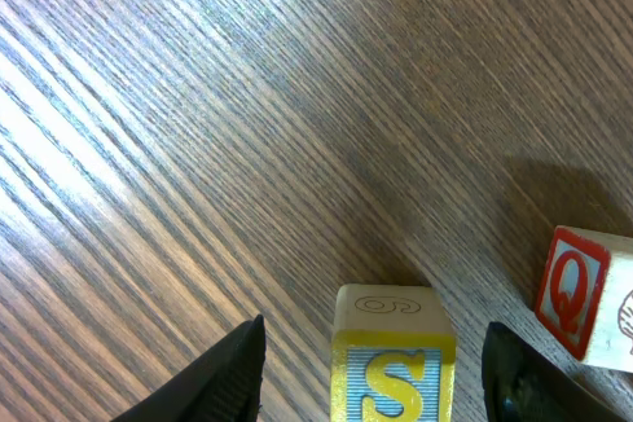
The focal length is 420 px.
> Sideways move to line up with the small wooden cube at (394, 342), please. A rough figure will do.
It comes to 5 mm to the right.
